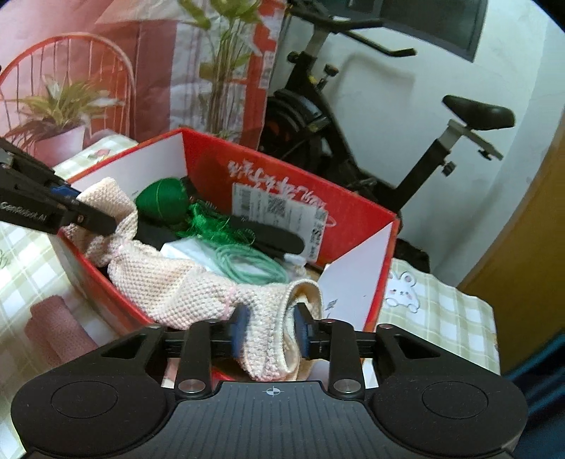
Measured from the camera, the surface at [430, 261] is 1.097 m away.
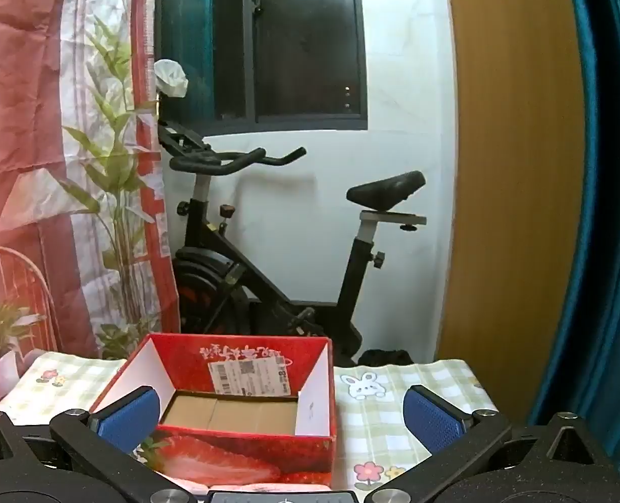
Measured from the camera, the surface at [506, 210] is 0.724 m away.
